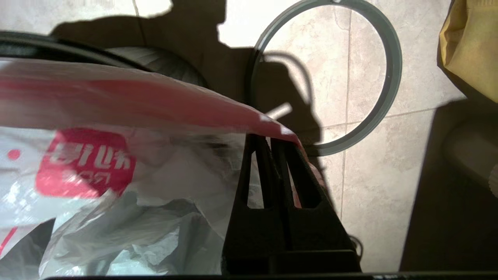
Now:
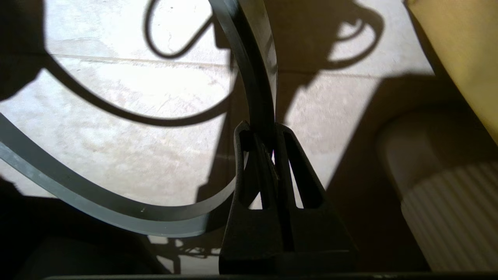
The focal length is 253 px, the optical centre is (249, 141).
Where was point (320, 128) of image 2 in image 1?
[403, 150]
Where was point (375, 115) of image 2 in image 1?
[437, 133]
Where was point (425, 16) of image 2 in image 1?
[460, 70]
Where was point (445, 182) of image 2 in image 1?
out of view
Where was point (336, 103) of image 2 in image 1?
[411, 131]
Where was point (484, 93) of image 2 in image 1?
out of view
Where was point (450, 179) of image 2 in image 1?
out of view
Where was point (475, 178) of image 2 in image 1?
out of view
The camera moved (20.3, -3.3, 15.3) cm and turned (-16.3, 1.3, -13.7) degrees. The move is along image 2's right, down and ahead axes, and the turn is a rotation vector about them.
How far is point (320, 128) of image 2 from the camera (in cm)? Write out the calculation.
Match in image 1: (403, 150)
Lens distortion: small
Without the rotation = (403, 150) rotated by (16.3, -1.3, 13.7) degrees = (399, 114)
Parallax in x = 399 - 320 = 79 px
Pixels from centre = 399 - 249 = 150 px
Depth = (focal length · move right - pixels from centre · move ahead) / parallax = (253 · 20.3 - 150 · 15.3) / 79 = (5135.9 - 2295) / 79 = 2840.9 / 79 = 36.0 cm
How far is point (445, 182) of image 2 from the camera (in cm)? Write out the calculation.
Match in image 1: out of view, so can't triangulate
Estimated depth ≈ 24.1 cm
